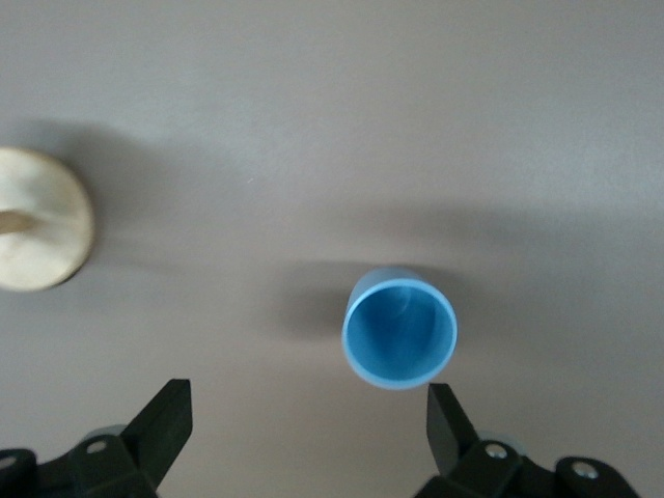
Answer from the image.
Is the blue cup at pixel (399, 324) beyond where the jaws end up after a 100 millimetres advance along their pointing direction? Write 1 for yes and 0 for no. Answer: 1
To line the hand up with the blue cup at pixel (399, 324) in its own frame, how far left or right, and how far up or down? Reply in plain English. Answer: To line the gripper up with the blue cup at pixel (399, 324) in its own frame, it should move 0.070 metres to the right and 0.022 metres down.
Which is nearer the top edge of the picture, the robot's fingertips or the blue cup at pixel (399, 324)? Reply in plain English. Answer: The blue cup at pixel (399, 324) is closer to the top edge than the robot's fingertips.
